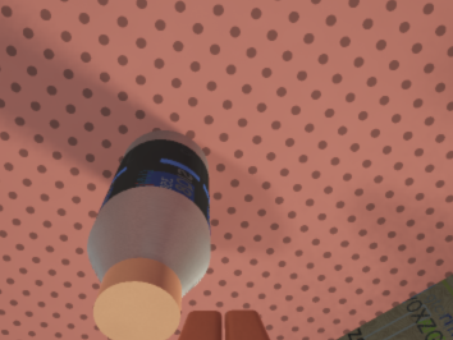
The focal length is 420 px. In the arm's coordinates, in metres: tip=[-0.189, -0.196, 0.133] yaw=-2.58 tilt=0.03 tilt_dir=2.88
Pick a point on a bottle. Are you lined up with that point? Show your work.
Bottle: pixel (151, 238)
Spot straight below the gripper: (212, 121)
Error right in the picture ≈ -0.025 m
Error up in the picture ≈ -0.013 m
Picture right, in the arm's axes = (cos(yaw), sin(yaw)) = (cos(-2.58), sin(-2.58)) = (-0.846, -0.533)
Picture up, in the arm's axes = (-sin(yaw), cos(yaw)) = (0.533, -0.846)
Move = error right × picture right + error up × picture up = -0.025 × (-0.846, -0.533) + (-0.013) × (0.533, -0.846) = (0.014, 0.024) m
Target = tip + move = (-0.189, -0.196) + (0.014, 0.024) = (-0.175, -0.172) m
Distance to move = √(0.014² + 0.024²) = 0.028 m
Lined up (within 0.02 m)? 0.028 ≥ 0.02, so no
